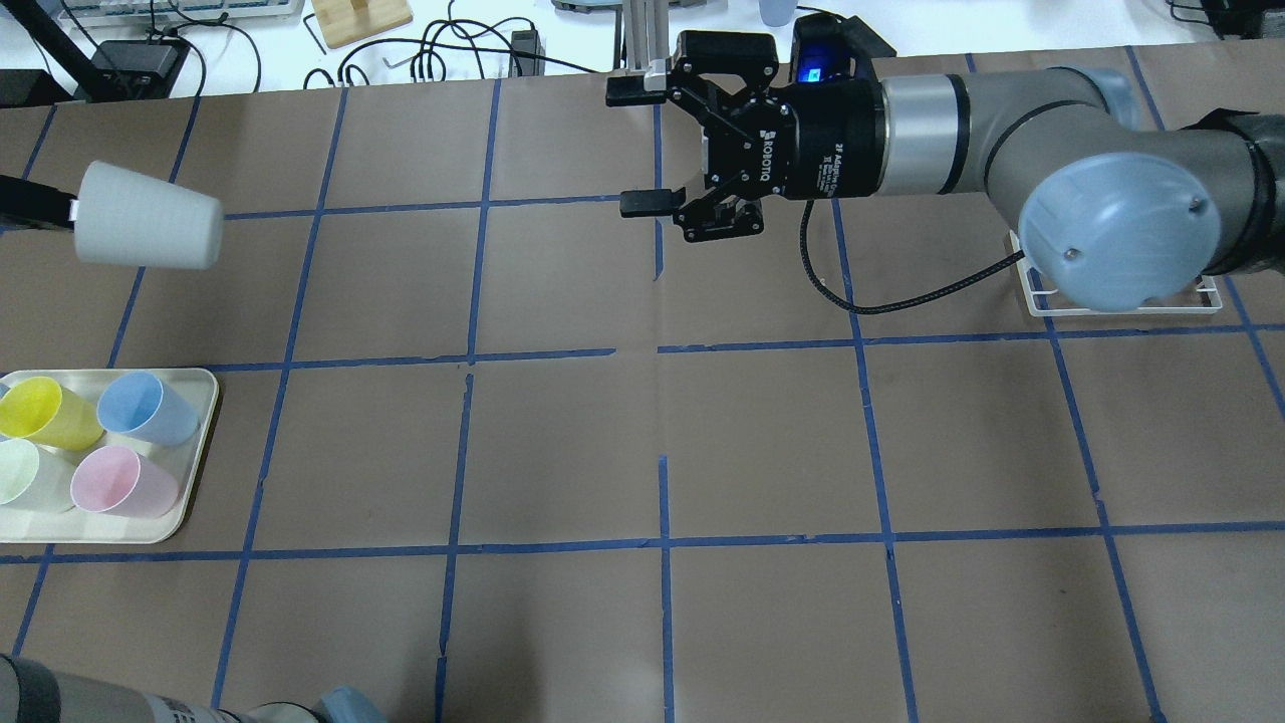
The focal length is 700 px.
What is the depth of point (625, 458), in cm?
82.8
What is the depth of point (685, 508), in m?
0.80
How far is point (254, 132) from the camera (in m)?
1.08
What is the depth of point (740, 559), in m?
0.78
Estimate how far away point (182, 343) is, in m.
0.93
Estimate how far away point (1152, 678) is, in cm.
70.7
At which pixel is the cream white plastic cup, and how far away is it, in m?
(37, 476), 0.780 m
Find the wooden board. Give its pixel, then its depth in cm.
(341, 22), 126.4 cm
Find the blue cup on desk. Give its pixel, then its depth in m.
(771, 11), 1.168 m
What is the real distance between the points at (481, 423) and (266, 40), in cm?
91.7
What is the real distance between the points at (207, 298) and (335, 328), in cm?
19.4
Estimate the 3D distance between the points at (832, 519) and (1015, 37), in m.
0.91
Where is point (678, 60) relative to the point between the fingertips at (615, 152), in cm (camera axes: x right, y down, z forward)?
3.9, -3.4, -6.7
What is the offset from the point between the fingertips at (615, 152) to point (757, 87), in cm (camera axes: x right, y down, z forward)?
8.9, -2.6, -4.6
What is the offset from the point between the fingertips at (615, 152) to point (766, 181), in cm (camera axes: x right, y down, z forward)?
10.3, 1.9, 0.5
